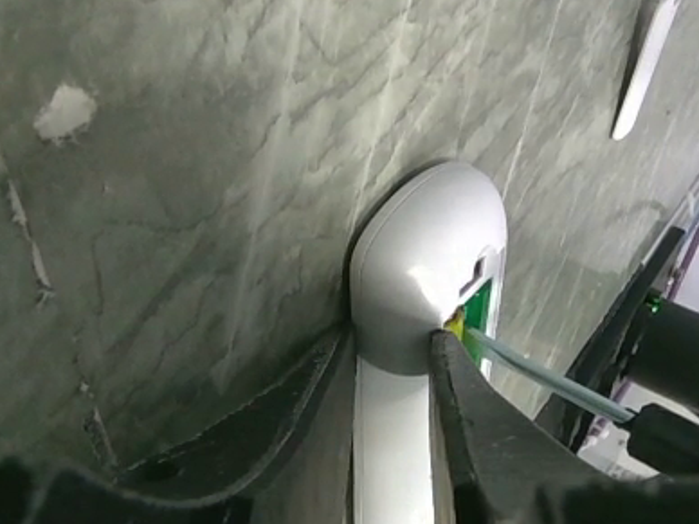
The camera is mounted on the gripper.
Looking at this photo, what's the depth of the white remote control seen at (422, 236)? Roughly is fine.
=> 6 inches
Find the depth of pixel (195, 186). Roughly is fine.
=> 4 inches
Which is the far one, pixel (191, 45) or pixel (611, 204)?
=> Pixel (611, 204)
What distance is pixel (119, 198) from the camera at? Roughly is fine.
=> 4 inches
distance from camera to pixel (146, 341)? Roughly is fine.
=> 4 inches
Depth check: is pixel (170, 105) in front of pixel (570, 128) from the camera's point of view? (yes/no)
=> Yes
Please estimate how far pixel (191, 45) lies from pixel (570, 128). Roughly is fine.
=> 7 inches
